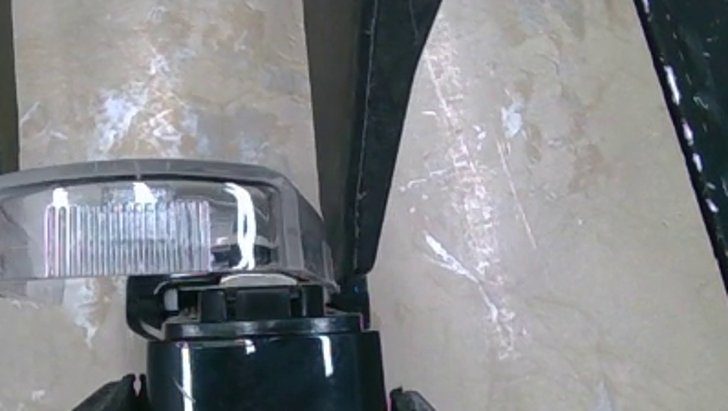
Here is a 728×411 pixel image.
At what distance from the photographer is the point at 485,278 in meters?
0.337

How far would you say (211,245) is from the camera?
99 millimetres

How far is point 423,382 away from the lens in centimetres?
32.2

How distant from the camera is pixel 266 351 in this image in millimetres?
119

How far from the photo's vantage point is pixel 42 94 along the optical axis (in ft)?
1.075

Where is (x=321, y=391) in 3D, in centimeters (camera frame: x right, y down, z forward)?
(-0.7, 2.9, 11.9)

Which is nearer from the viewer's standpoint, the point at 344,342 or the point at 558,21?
the point at 344,342

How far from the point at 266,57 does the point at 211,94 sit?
2.9 centimetres

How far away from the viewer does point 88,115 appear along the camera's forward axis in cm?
32.8

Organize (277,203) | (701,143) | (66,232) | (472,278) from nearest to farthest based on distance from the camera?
(66,232) < (277,203) < (472,278) < (701,143)

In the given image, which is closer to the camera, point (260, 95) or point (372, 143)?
point (372, 143)

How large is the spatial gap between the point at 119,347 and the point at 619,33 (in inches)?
10.30

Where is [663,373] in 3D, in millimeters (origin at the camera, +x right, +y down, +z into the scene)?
(127, 72, 338)

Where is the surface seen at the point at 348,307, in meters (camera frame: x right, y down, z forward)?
(-0.003, 0.018, 0.134)

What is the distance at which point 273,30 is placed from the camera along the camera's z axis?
351 mm

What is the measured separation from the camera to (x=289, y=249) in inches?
4.48

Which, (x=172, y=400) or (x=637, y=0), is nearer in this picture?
(x=172, y=400)

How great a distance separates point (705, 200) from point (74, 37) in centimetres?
28.5

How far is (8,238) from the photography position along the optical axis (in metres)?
0.089

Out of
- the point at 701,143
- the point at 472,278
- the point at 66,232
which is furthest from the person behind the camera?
the point at 701,143

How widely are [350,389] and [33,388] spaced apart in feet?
0.729

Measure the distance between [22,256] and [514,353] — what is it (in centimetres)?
26.9

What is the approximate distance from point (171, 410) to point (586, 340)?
253 millimetres
